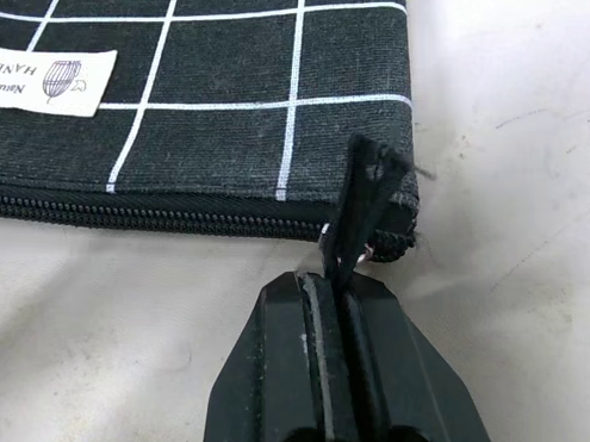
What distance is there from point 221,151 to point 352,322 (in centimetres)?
5.8

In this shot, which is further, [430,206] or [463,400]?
[430,206]

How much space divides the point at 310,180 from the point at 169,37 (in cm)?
7.3

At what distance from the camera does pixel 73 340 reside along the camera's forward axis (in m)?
0.11

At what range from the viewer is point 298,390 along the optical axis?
6.0cm

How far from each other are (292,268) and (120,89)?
2.79 inches

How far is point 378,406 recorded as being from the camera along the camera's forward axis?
0.06m

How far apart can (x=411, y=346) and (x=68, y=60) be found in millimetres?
130

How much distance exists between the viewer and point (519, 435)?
3.80 inches

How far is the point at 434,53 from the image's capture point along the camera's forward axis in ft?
0.48

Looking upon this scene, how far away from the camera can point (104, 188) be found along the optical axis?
115 mm

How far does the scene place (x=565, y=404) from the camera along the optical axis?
0.10 m

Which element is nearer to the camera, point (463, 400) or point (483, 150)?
point (463, 400)

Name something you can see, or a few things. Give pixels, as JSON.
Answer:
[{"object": "zipper pull cord", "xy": [365, 210]}]

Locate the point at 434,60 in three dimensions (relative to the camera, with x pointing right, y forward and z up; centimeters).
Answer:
(4.2, 14.4, 4.8)

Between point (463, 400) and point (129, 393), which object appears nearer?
point (463, 400)

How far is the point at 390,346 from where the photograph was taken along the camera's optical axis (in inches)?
2.61

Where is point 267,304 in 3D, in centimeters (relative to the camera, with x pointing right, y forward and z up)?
(-0.4, 7.4, -1.3)
